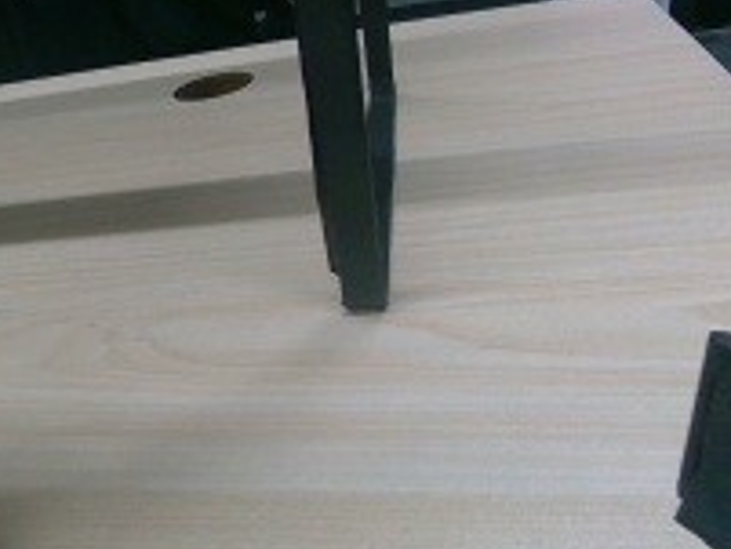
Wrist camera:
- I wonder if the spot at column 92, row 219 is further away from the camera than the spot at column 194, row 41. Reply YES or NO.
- NO
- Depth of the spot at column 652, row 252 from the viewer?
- Approx. 28.0 cm
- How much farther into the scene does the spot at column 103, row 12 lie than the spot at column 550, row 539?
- Approx. 209.9 cm
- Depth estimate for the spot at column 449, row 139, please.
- Approx. 38.9 cm
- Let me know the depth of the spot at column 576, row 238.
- Approx. 29.3 cm
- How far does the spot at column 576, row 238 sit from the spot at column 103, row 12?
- Approx. 229.3 cm
